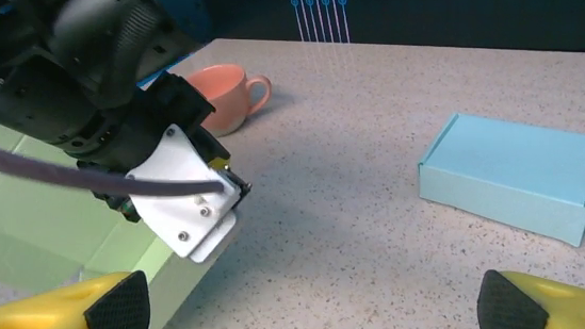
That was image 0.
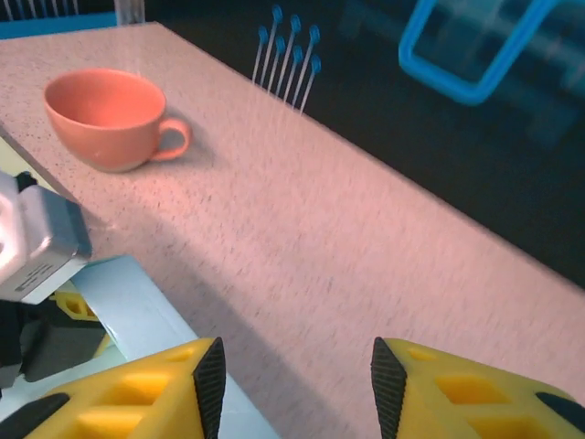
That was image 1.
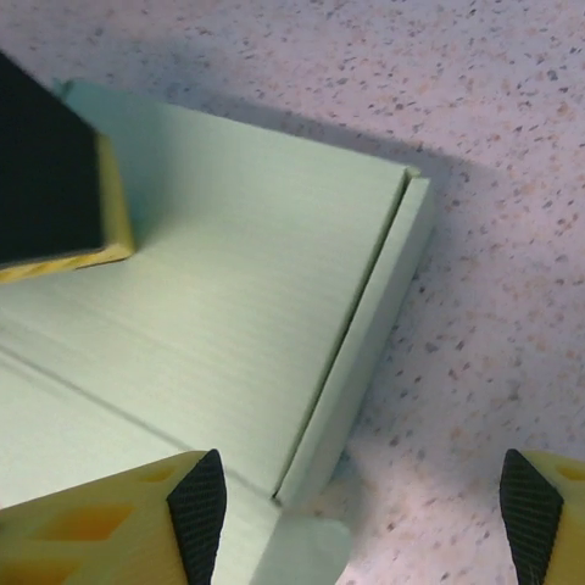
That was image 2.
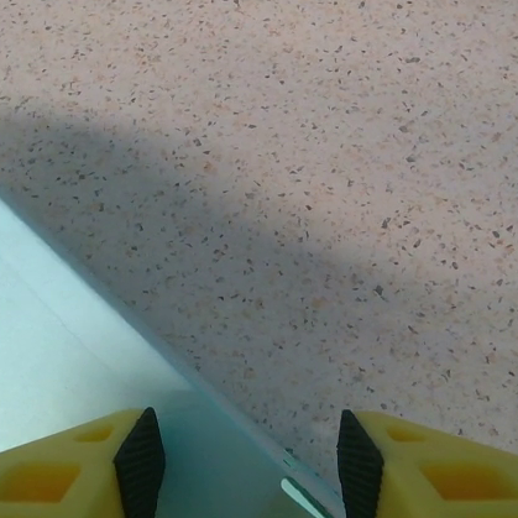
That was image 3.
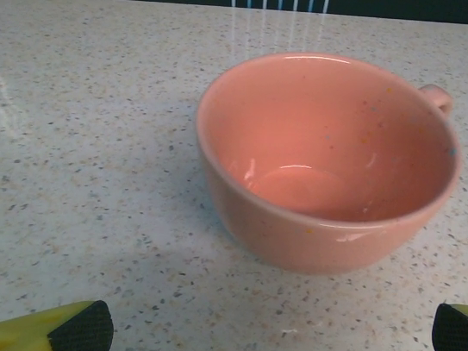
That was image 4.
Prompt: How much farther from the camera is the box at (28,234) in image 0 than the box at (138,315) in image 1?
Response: 132 mm.

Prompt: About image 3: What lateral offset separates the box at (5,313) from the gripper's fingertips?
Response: Left 55 mm.

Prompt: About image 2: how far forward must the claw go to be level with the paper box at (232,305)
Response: Approximately 62 mm.

